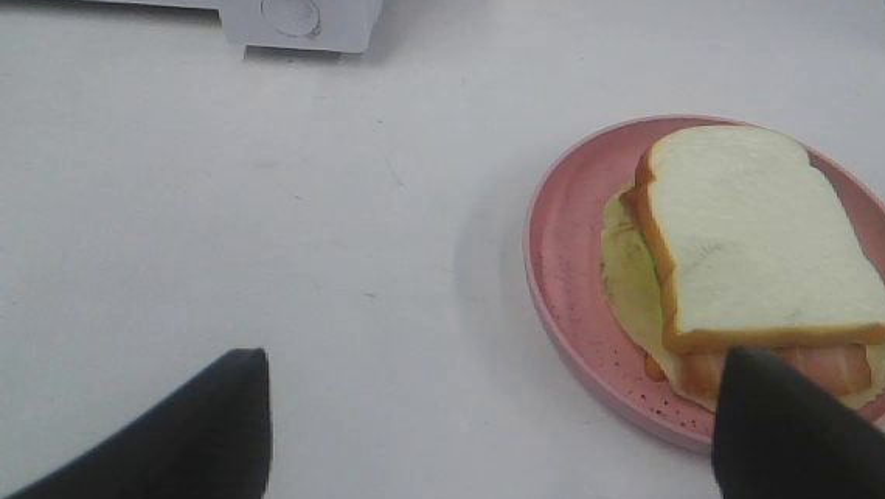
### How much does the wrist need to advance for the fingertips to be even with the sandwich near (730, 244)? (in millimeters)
250

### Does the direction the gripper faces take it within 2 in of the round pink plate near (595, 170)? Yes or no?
No.

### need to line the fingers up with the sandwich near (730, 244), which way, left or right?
right

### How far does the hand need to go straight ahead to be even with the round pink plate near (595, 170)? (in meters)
0.332

